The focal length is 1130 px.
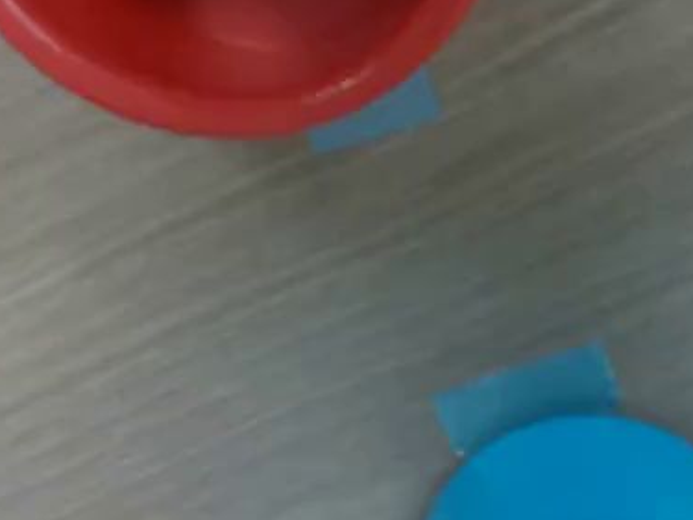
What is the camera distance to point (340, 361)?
0.278 meters

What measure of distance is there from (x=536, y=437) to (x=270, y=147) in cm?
9.3

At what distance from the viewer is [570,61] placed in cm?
25.5

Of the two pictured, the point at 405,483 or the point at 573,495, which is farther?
the point at 405,483

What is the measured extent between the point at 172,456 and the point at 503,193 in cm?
10.6

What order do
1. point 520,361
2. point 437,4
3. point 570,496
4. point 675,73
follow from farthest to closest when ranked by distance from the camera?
point 520,361, point 675,73, point 570,496, point 437,4

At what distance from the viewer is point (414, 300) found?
0.893 feet

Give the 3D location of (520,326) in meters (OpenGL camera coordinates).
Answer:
(0.042, -0.016, -0.271)

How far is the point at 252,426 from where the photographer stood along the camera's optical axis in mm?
284

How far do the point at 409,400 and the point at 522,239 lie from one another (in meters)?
0.049

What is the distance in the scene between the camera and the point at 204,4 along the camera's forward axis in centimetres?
24.9

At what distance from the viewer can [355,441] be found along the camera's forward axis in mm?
283

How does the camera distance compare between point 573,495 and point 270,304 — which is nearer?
point 573,495

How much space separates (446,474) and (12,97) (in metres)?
0.138

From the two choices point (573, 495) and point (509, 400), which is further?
point (509, 400)

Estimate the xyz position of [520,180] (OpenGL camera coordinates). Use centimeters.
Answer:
(4.1, 1.9, -26.2)

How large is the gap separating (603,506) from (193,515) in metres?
0.119

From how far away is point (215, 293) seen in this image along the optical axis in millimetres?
276

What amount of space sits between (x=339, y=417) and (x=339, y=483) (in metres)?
0.018

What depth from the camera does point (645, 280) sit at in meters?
0.266

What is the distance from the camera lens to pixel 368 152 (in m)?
0.264

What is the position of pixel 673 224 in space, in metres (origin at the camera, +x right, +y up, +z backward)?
(0.077, 0.008, -0.262)

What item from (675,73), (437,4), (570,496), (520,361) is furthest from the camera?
(520,361)
